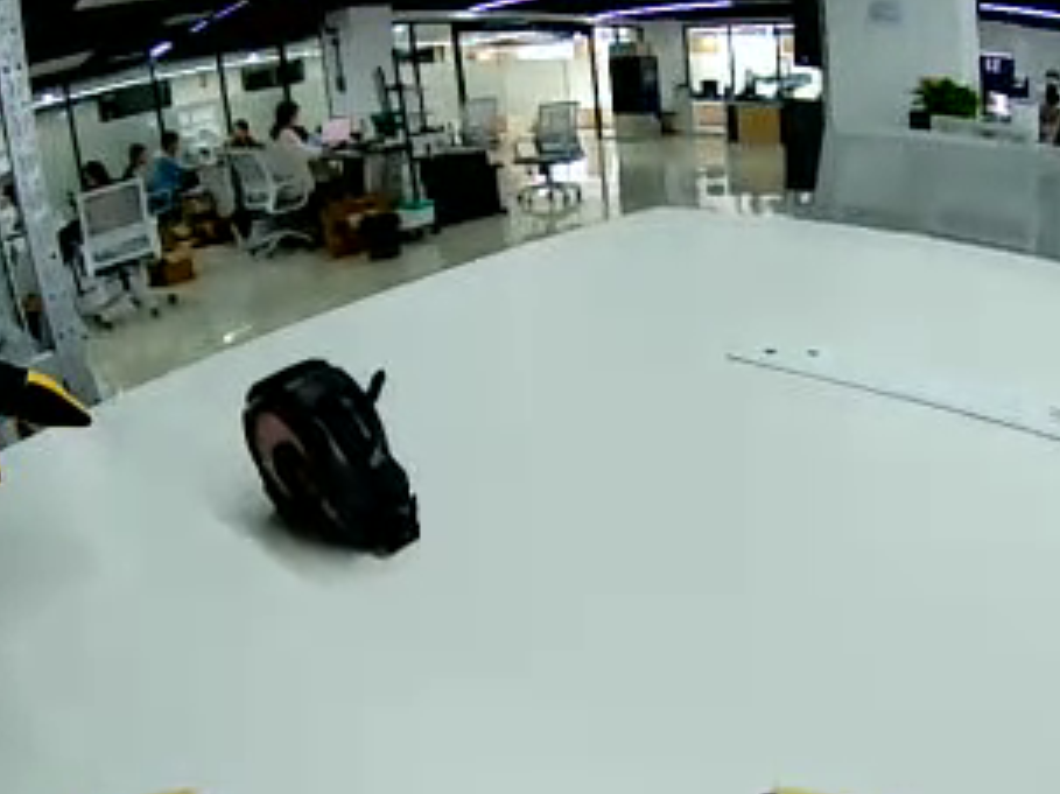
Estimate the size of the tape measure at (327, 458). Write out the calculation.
True span ≈ 9.6 cm
Edge pixels: (302, 361), (350, 547)
Span in the image = sqrt((350 - 302)^2 + (547 - 361)^2) = 192 px
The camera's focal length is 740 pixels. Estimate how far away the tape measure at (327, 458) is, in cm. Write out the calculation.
Distance from the camera = focal length * true span / span in the image = 740 * 9.6 / 192 = 37.0 cm
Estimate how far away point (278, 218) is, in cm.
496.5
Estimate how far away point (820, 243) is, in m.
0.876
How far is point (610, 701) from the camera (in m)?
0.259
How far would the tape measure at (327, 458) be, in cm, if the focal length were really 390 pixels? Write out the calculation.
Distance from the camera = focal length * true span / span in the image = 390 * 9.6 / 192 = 19.5 cm
